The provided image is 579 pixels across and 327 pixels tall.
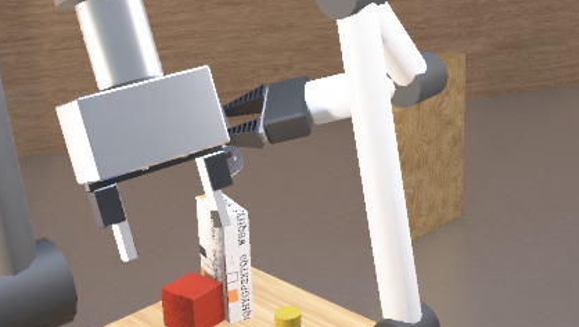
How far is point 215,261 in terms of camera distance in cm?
139.1

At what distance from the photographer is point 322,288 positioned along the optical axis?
9.518ft

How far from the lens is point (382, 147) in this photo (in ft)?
3.447

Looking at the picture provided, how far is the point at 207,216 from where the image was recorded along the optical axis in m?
1.386

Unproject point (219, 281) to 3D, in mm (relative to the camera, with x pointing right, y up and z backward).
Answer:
(-98, -167, -1381)

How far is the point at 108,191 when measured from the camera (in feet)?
2.438

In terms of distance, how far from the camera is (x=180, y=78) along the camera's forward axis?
0.757 m

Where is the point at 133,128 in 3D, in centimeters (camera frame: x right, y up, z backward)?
(-11.7, 2.7, -73.6)

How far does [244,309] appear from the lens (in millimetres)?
1395

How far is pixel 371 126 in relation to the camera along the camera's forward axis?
3.427 ft

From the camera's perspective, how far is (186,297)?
134.4 centimetres
